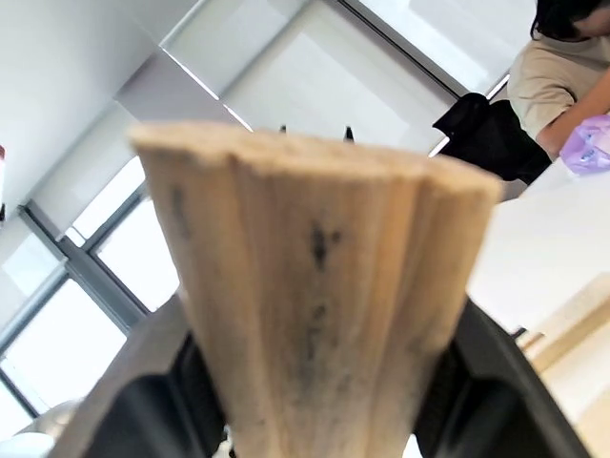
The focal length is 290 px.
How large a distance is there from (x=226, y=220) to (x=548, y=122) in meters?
1.059

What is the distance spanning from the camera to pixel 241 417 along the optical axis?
0.064 metres

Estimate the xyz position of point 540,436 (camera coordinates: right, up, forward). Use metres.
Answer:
(0.038, -0.031, 0.046)

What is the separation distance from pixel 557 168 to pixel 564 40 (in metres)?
0.450

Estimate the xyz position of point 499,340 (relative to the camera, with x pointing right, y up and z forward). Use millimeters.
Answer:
(38, -19, 58)

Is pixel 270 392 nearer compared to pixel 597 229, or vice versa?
pixel 270 392

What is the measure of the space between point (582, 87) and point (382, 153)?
1.152 meters

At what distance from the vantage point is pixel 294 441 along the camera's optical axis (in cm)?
6.6

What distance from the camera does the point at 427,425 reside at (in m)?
0.064

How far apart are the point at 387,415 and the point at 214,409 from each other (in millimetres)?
38

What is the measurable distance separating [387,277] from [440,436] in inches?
1.51

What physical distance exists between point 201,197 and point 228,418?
49 millimetres

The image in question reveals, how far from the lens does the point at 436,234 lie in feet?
0.172

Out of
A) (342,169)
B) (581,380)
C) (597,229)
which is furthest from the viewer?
(597,229)

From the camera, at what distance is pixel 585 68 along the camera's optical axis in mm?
814

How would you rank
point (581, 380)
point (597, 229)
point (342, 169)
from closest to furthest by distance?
point (342, 169) → point (581, 380) → point (597, 229)

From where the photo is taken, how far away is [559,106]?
0.785 metres

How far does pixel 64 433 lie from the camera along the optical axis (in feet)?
0.150

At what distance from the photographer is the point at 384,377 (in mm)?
61

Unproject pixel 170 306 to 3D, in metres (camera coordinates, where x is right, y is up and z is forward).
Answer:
(-0.031, -0.014, 0.065)

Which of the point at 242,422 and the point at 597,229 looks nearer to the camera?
the point at 242,422

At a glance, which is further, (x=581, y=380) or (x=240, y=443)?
(x=581, y=380)

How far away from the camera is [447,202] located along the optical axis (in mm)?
50
